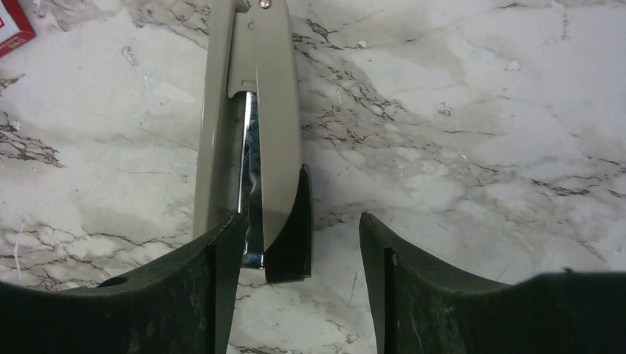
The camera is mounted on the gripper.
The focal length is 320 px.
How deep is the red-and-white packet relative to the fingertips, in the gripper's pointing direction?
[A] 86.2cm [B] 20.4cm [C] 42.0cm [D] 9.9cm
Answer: D
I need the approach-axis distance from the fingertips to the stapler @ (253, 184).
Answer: 2.1cm
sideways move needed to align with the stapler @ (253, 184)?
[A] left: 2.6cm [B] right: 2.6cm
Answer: A
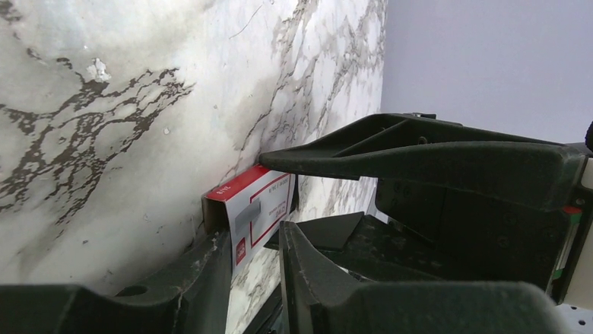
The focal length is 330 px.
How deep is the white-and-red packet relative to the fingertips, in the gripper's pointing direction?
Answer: 0.7cm
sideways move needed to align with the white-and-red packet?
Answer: left: 0.4cm
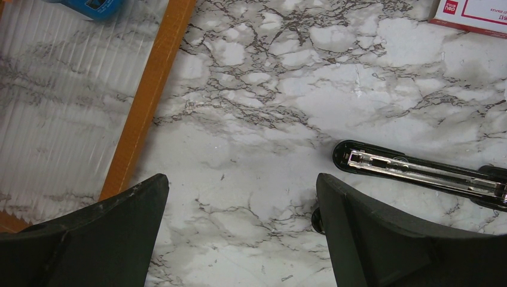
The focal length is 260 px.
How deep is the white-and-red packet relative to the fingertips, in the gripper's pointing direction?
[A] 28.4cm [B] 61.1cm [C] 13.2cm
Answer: C
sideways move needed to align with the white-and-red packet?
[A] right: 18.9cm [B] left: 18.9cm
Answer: A
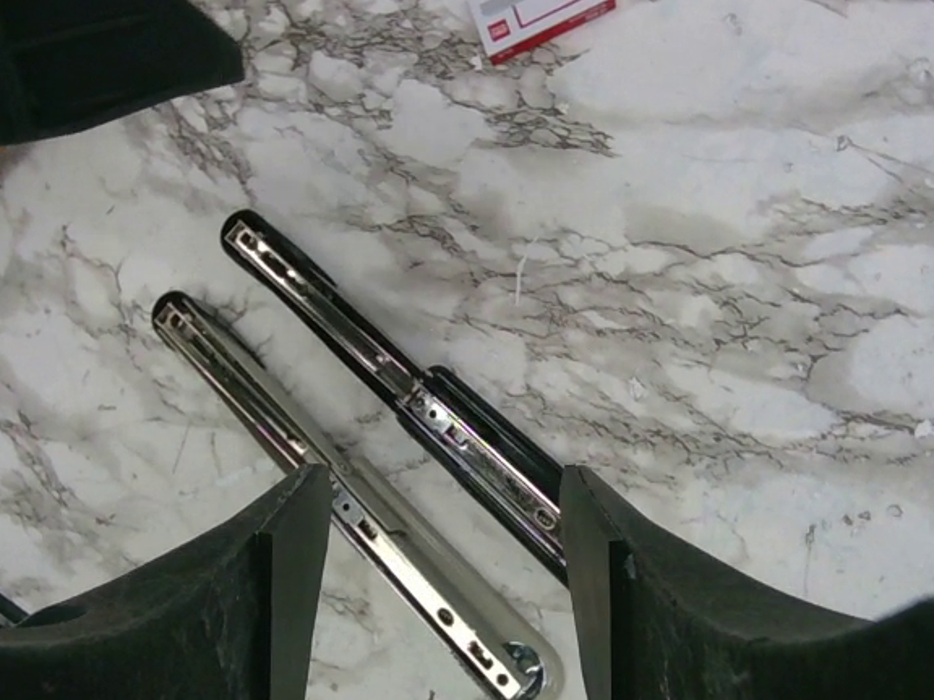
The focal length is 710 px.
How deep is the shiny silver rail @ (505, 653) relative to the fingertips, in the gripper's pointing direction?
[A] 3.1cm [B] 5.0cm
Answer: A
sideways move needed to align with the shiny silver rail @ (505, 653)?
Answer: right: 2.0cm
